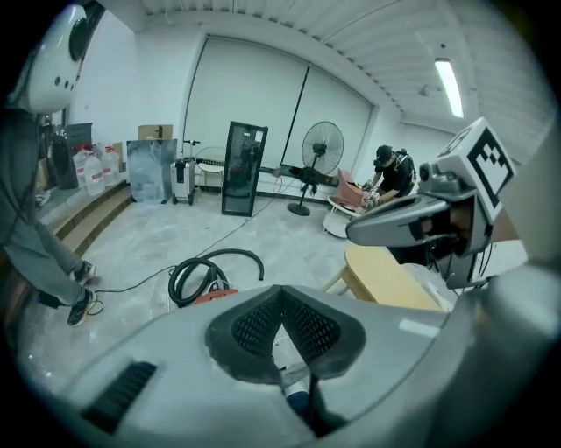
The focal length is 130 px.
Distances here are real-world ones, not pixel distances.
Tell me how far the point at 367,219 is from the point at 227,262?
1.097 meters

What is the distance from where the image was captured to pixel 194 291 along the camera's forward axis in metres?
0.727

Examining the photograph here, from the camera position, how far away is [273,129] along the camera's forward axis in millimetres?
2060

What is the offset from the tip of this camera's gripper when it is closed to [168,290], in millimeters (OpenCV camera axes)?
(-608, 319, 420)

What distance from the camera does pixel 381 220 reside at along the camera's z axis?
0.110 m

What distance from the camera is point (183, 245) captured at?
1.011 m

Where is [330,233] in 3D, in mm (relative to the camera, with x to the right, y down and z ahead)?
(714, 184, 1860)

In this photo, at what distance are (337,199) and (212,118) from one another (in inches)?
93.12

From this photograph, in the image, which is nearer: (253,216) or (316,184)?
(253,216)

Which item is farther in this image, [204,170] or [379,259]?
[204,170]

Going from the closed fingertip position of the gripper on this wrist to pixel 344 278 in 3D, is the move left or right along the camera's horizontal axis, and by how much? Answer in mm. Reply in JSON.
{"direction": "right", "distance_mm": 372}

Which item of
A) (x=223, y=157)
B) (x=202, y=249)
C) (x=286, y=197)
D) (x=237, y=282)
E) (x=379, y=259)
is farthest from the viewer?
(x=286, y=197)

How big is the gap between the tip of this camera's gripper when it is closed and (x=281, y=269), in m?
1.061

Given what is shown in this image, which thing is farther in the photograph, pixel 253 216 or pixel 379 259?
pixel 253 216

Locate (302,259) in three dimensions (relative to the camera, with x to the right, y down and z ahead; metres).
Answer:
(0.215, 0.387, 1.274)

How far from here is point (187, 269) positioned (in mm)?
817

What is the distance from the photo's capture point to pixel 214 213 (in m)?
1.555

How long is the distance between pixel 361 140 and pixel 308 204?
208.9cm

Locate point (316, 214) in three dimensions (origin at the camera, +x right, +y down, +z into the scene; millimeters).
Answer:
(621, -105, 2309)

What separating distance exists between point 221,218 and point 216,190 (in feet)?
2.790

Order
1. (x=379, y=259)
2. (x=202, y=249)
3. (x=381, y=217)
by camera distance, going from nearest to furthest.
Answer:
(x=381, y=217), (x=379, y=259), (x=202, y=249)

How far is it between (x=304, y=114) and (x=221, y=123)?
1475 millimetres

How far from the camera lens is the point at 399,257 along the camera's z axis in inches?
5.70

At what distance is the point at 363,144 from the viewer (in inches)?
101.30

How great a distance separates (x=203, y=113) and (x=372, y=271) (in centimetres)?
280.1

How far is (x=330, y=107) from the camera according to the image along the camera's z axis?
2029 mm

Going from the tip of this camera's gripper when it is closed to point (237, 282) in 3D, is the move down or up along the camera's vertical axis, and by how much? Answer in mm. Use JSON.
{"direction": "down", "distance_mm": 401}
